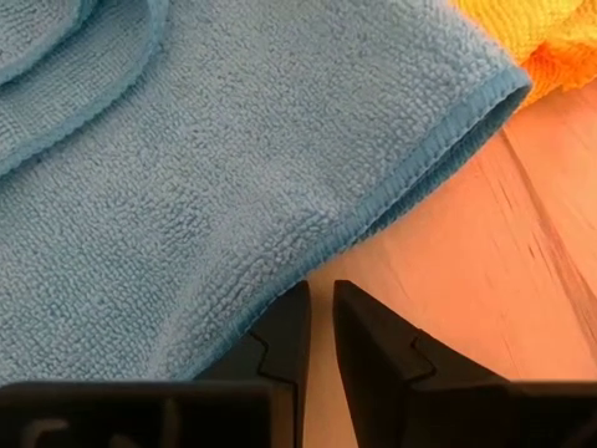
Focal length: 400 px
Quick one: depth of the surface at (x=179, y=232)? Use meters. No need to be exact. 0.11 m.
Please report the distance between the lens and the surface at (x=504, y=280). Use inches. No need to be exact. 4 in.
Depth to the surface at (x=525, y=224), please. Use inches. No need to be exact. 5 in.
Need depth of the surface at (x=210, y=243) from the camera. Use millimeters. 107 mm.
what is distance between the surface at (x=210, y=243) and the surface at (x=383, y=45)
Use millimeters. 67 mm.
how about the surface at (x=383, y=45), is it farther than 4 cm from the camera Yes.
